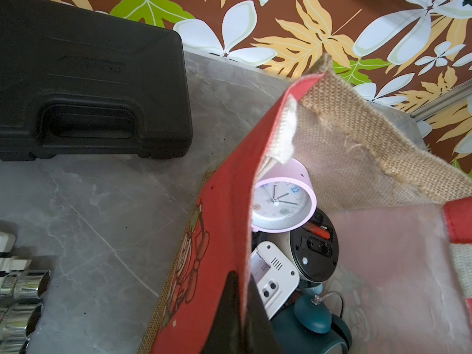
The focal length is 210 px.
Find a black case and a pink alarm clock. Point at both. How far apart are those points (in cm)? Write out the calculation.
Black case: at (69, 80), depth ≈ 23.6 cm
Pink alarm clock: at (283, 199), depth ≈ 22.5 cm
Gap in the image plane ≈ 27.5 cm
Depth gap = 23.6 − 22.5 = 1.1 cm
Distance = √(gap in the image plane² + depth gap²) = √(27.5² + 1.1²) = 27.5 cm
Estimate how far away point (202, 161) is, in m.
0.342
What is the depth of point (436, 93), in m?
0.661
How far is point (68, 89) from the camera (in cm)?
23.2
